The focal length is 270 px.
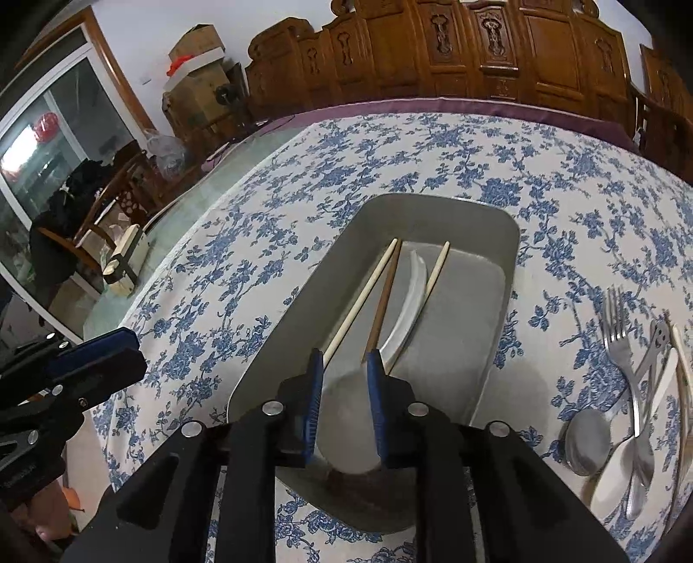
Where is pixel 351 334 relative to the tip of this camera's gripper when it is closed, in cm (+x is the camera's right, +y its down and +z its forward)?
(0.4, -0.4, 7.1)

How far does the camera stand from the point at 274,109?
4.496 ft

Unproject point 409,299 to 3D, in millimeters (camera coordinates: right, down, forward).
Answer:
(48, 6, 194)

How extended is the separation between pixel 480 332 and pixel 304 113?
59.66 inches

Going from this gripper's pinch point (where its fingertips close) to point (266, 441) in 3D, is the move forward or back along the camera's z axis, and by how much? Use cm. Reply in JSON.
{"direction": "back", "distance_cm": 6.6}

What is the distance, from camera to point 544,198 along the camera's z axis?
22.0 cm

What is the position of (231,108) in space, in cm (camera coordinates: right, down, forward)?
(-72.0, -117.2, 128.7)

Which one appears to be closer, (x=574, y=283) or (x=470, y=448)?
(x=470, y=448)

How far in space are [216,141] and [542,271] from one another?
1787 mm

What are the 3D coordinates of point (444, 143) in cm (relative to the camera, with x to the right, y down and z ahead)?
(15.1, -22.6, 33.9)

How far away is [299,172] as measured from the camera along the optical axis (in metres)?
0.422

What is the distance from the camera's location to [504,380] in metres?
0.144

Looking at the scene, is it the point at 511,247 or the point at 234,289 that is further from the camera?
the point at 234,289

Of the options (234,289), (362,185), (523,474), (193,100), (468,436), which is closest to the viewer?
(523,474)

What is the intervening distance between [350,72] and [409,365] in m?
1.388

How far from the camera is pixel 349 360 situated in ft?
0.617

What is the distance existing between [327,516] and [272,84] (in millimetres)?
1868

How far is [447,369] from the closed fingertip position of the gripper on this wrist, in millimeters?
75

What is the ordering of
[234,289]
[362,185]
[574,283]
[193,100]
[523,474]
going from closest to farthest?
[523,474] < [574,283] < [234,289] < [362,185] < [193,100]

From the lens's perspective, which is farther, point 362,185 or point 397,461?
point 362,185

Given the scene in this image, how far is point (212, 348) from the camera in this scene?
24.1 cm

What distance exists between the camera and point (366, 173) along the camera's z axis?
0.345 m

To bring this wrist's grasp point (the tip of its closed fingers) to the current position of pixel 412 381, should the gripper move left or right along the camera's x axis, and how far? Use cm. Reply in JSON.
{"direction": "right", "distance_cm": 4.3}

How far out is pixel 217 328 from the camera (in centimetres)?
25.5

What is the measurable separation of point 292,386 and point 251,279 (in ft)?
0.705

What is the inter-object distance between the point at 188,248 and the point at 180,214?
0.263 m

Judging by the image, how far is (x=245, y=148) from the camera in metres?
0.691
